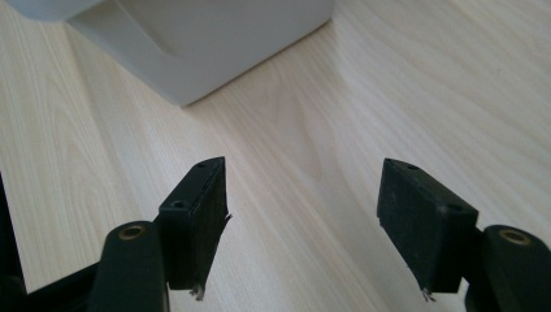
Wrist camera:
1. I'd like to know which is nearer the camera: point [500, 43] or point [146, 35].
point [146, 35]
2. Is point [507, 81] nearer to the camera than point [59, 215], or the other way round?
point [507, 81]
3. Camera distance of point [254, 207] in millimeters? A rough figure will do.
206
4. Which one is deeper in the image, point [33, 40] or point [474, 198]?
point [33, 40]
5. distance point [500, 43] and point [146, 35]
Give it in millimeters. A rough figure will do.
246
6. In the actual world, point [474, 198] is how far from point [33, 40] in millimeters? A rough figure will do.
433
